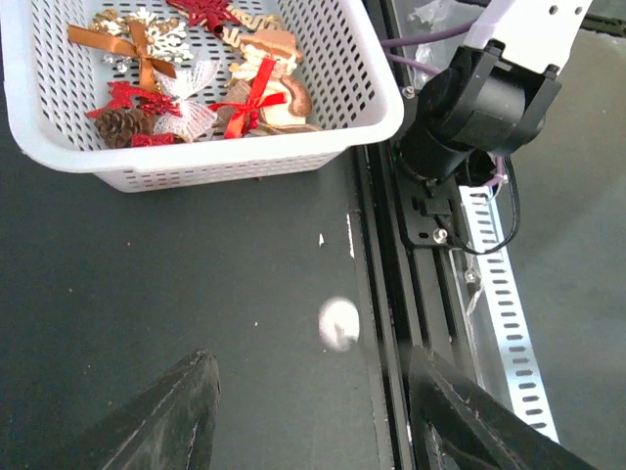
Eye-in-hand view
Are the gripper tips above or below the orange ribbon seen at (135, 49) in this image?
below

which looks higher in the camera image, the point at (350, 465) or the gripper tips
the gripper tips

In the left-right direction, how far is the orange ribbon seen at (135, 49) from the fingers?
left: 17.2 centimeters

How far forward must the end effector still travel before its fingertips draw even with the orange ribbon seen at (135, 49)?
32.0 centimeters

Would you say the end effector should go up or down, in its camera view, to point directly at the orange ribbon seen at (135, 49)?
up

